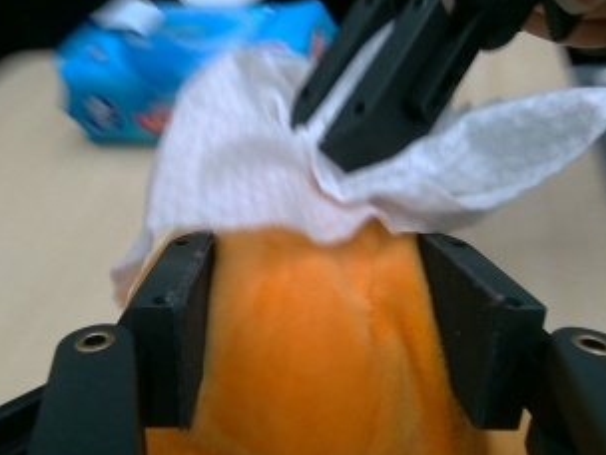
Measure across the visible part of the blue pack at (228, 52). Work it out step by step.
Physical span ≈ 21.2 cm
Edge pixels: (66, 96), (334, 25)
Span in pixels = sqrt((334 - 66)^2 + (96 - 25)^2) = 277 px
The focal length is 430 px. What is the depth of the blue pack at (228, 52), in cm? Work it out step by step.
Depth = focal length * physical span / span in pixels = 430 * 21.2 / 277 = 32.9 cm
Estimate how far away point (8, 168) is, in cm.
36.9
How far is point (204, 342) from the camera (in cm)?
8.8
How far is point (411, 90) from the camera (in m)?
0.12
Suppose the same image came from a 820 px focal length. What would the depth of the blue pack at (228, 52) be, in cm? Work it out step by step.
Depth = focal length * physical span / span in pixels = 820 * 21.2 / 277 = 62.8 cm
